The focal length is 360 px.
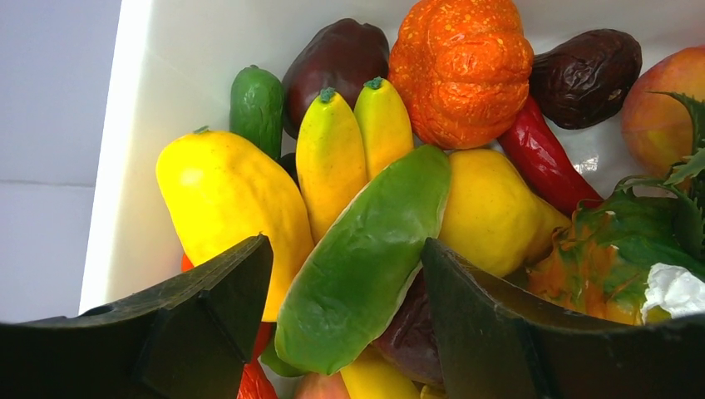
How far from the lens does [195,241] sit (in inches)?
6.69

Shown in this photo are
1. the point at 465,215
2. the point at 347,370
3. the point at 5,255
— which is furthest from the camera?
the point at 5,255

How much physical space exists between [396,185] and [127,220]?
5.23 inches

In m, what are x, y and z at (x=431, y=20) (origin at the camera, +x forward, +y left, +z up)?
(0.163, -0.033, 0.083)

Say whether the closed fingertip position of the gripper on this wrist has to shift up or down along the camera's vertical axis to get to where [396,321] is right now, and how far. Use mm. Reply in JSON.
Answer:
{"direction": "down", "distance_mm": 37}

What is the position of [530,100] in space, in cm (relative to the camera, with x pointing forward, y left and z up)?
(19.4, -9.4, 5.6)

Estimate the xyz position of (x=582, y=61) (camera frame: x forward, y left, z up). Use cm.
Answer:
(16.9, -10.6, 6.7)

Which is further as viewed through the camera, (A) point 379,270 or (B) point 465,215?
(B) point 465,215

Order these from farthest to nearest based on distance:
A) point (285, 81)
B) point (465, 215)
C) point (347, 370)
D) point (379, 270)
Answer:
point (285, 81) → point (347, 370) → point (465, 215) → point (379, 270)

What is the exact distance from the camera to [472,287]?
0.297 ft

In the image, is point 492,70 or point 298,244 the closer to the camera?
point 492,70

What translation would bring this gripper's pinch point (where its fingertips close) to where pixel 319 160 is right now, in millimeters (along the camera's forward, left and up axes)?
(17, 13, 36)

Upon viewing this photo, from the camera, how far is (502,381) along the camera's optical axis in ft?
0.219

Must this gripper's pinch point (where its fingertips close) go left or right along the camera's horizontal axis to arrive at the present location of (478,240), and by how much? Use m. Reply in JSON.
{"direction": "right", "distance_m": 0.061}

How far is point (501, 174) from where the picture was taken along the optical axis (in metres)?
0.176

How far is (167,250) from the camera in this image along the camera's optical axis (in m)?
0.198

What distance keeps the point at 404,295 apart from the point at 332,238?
4.0 centimetres

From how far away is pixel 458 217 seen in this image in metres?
0.171

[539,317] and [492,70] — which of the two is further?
[492,70]

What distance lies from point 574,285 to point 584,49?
113 millimetres

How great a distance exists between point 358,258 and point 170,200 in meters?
0.093

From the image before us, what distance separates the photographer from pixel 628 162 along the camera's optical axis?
0.637 ft

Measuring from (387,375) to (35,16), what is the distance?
1.292 ft

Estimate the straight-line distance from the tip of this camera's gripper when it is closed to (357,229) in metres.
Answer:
0.008

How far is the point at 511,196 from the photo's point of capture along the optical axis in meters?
0.170

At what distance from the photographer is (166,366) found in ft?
0.235

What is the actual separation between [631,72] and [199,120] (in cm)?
21.7
